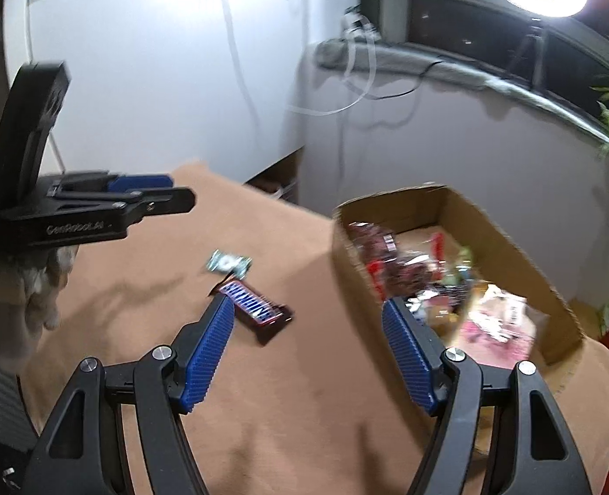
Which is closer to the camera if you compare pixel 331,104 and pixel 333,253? pixel 333,253
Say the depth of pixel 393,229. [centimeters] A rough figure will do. roughly 31 cm
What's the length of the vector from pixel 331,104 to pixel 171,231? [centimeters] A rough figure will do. roughly 54 cm
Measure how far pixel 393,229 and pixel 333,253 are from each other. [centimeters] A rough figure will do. roughly 8 cm
